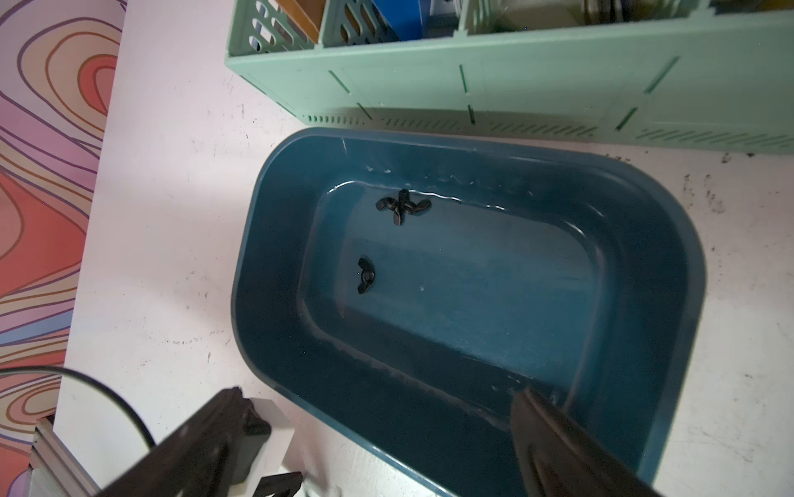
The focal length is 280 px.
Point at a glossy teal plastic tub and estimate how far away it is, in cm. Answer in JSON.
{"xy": [541, 283], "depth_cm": 18.2}
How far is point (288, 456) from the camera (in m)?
0.26
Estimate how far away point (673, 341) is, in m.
0.11
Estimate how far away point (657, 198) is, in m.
0.11
